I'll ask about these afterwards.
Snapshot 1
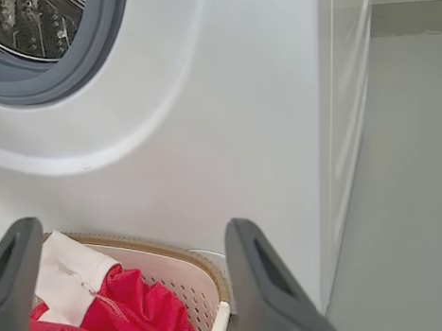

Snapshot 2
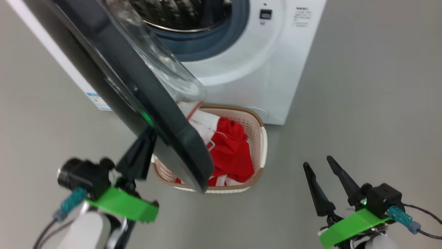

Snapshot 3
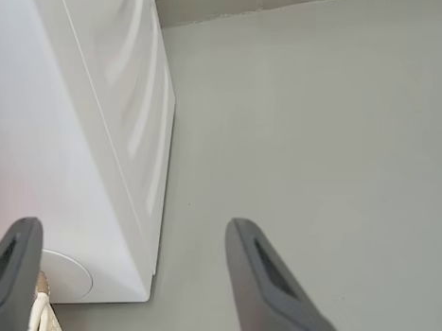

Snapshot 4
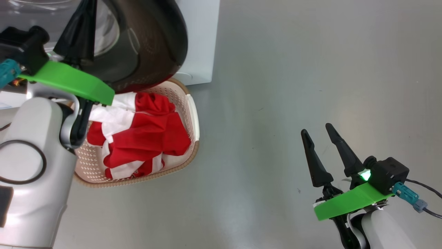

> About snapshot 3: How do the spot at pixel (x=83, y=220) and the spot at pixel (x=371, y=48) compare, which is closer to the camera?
Comparing how far the spot at pixel (x=83, y=220) and the spot at pixel (x=371, y=48) are from the camera, the nearer is the spot at pixel (x=83, y=220).
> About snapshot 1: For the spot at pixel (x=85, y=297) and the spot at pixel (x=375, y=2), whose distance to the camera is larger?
Between the spot at pixel (x=85, y=297) and the spot at pixel (x=375, y=2), the object deeper in the scene is the spot at pixel (x=375, y=2).
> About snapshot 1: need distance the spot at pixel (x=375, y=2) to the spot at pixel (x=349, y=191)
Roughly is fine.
The 3D distance between the spot at pixel (x=375, y=2) and the spot at pixel (x=349, y=191) comes to 519 mm.
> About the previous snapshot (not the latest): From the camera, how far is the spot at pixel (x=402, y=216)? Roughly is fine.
The spot at pixel (x=402, y=216) appears at a camera distance of 603 mm.
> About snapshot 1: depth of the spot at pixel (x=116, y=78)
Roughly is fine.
The camera sees the spot at pixel (x=116, y=78) at a depth of 400 mm.
